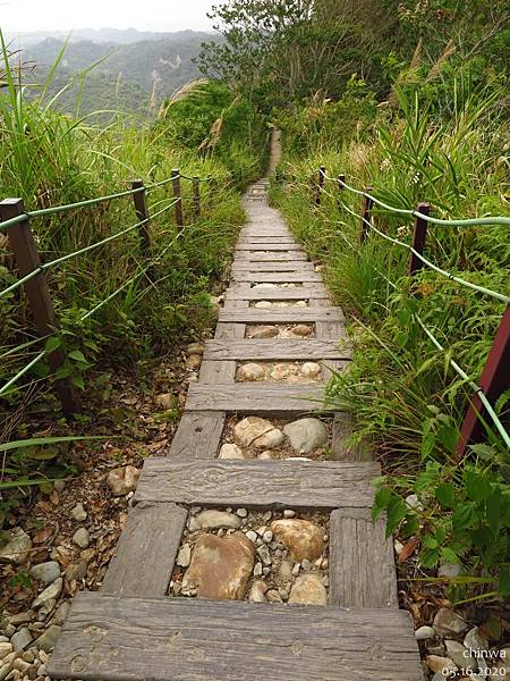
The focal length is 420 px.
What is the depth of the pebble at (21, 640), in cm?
104.5
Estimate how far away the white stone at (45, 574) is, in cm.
121.1
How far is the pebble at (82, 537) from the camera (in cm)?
132.2
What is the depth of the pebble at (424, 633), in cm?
101.1
